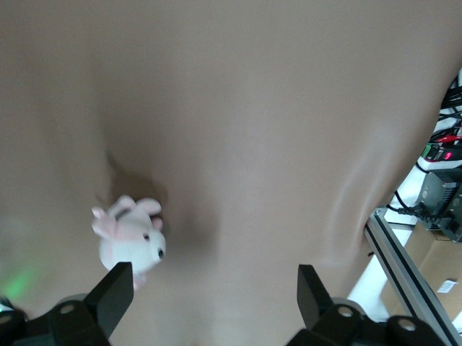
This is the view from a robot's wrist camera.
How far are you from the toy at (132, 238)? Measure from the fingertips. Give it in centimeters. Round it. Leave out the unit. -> 36
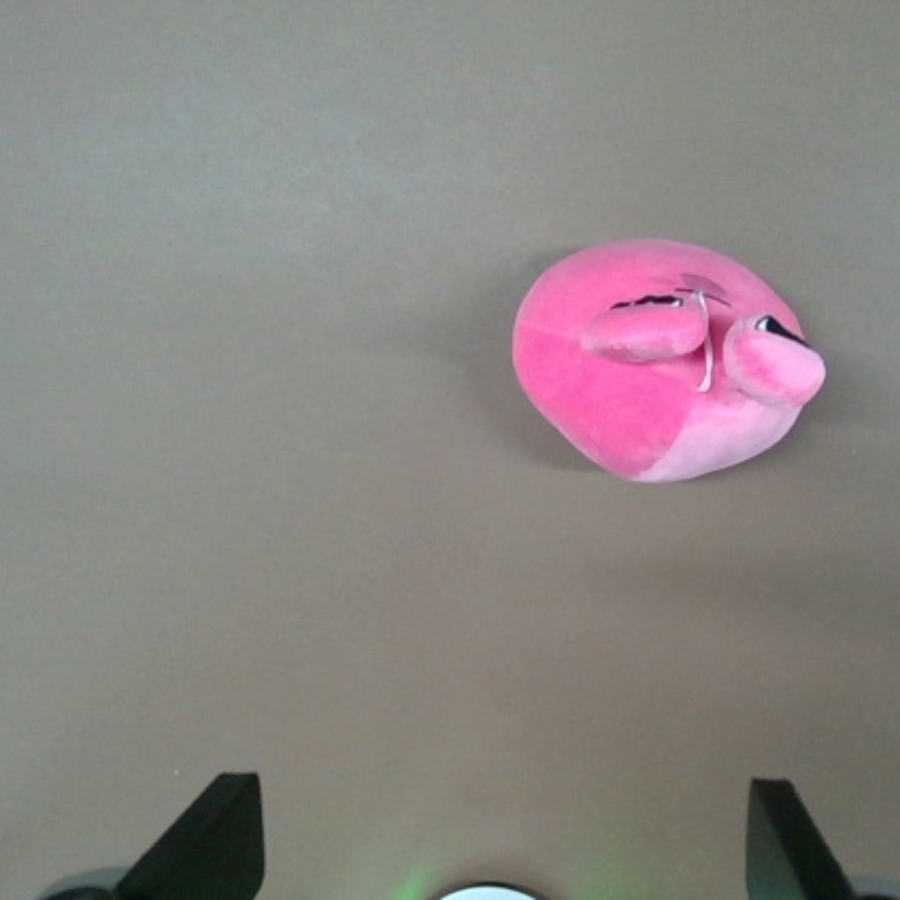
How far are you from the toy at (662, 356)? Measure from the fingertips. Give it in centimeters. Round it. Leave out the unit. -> 30
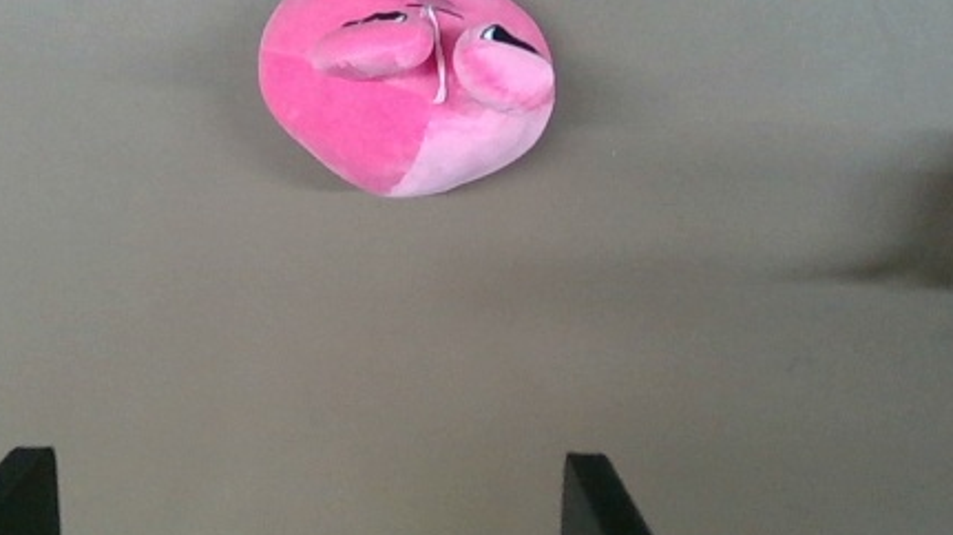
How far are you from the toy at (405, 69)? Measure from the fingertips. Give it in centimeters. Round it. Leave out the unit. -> 30
